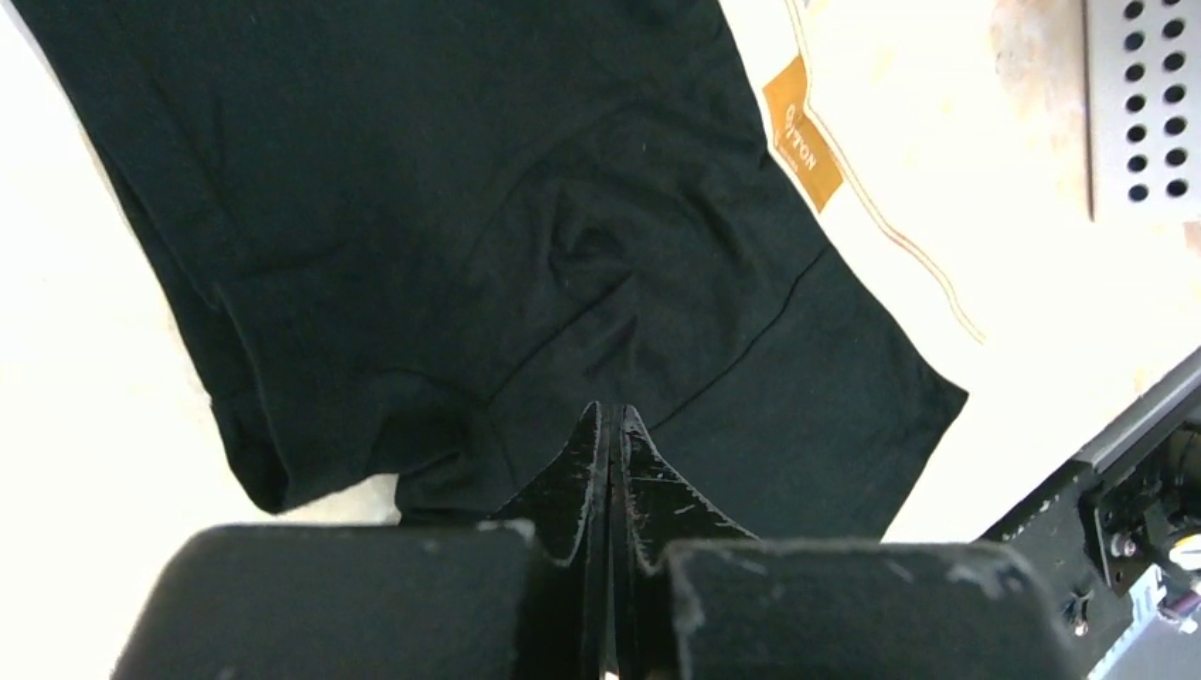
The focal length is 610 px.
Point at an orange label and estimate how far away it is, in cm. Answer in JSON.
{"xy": [798, 140], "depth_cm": 23.3}
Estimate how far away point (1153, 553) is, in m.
0.37
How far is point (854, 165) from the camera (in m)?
0.25
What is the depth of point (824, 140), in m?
0.24
